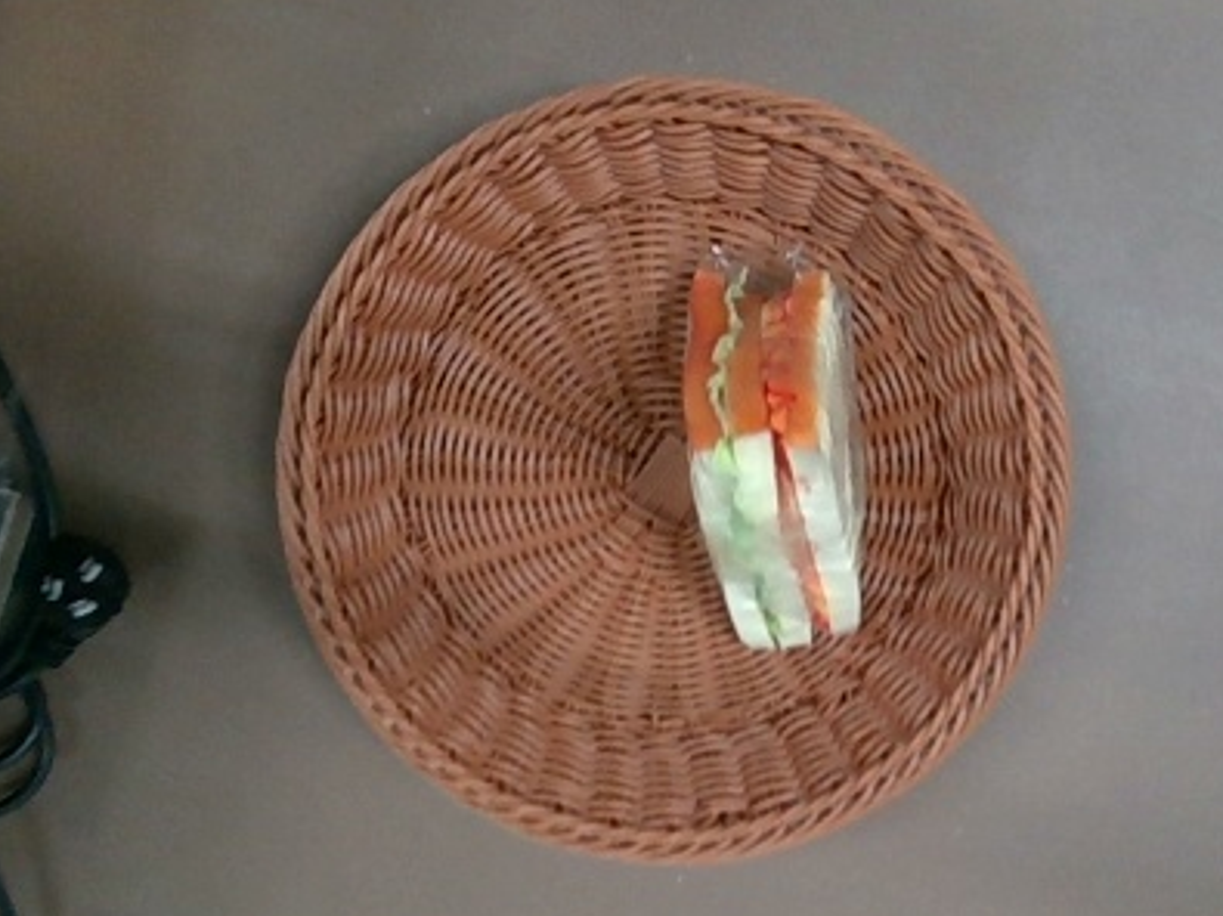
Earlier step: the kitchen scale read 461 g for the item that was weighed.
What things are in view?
Wicker basket, wrapped sandwich, black cable and plug
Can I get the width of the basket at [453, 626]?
29.2 cm
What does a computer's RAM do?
Temporarily holds data in use
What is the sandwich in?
The sandwich is in the round wicker basket.
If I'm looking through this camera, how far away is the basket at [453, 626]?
50.0 cm
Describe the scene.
A round reddish-brown wicker basket sits on a plain grey-brown surface, holding a sandwich in clear wrapping. At the left edge there is a black plug with some dark cable.
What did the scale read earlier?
The scale read 461 g.
